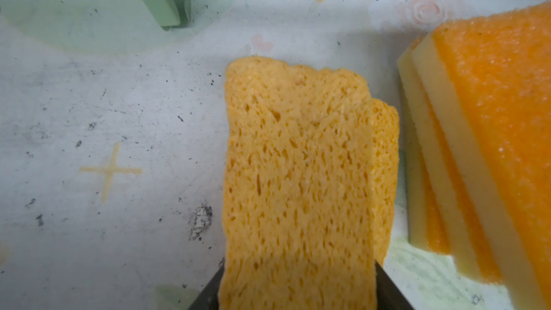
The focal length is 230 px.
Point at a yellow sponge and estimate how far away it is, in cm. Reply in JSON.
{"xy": [299, 287], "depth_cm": 6.8}
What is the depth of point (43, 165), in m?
0.13
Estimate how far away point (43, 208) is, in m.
0.12
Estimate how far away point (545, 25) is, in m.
0.10
